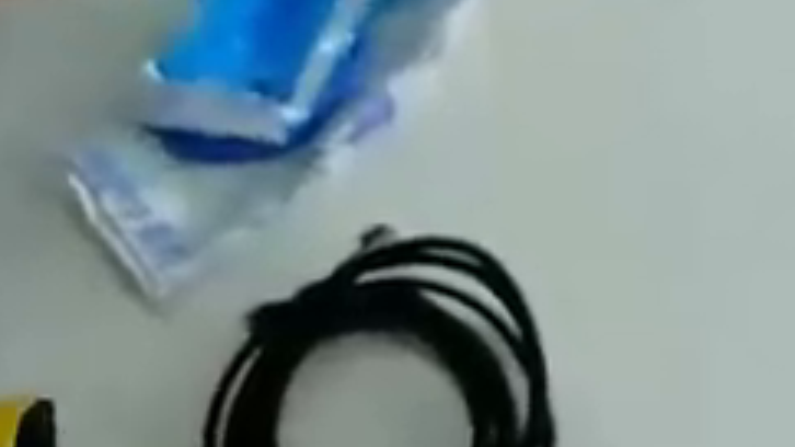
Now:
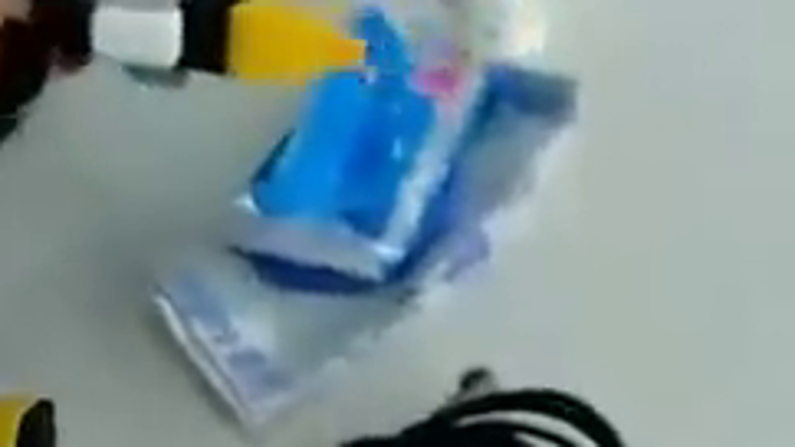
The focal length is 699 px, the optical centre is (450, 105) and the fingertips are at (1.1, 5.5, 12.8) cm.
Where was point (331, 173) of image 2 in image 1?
[238, 42]
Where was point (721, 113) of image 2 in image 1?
out of view
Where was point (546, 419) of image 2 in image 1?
[447, 272]
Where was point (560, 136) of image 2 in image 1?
out of view
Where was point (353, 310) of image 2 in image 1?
[259, 176]
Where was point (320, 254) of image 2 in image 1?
[227, 123]
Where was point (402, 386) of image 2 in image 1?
[304, 247]
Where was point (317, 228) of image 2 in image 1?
[223, 95]
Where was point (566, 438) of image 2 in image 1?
[466, 292]
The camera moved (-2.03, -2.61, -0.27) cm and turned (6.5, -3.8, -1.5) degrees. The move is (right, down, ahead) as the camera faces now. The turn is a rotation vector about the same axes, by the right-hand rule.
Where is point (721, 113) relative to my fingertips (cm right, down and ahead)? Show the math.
Match in image 1: out of view, so can't triangulate
Depth by eye ≈ 32.1 cm
Right of the camera ≈ 13.1 cm
Down from the camera ≈ 0.4 cm
From the fingertips = (right, down, depth) − fingertips = (13.1, 0.4, 32.1) − (1.1, 5.5, 12.8) = (12.0, -5.1, 19.3) cm
Between the fingers? no
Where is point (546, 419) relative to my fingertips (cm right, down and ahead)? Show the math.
Match in image 1: (447, 272)
Lens distortion: too large to triangulate
Depth by eye ≈ 22.3 cm
Right of the camera ≈ 3.3 cm
Down from the camera ≈ 10.9 cm
From the fingertips = (right, down, depth) − fingertips = (3.3, 10.9, 22.3) − (1.1, 5.5, 12.8) = (2.2, 5.4, 9.5) cm
Between the fingers? no
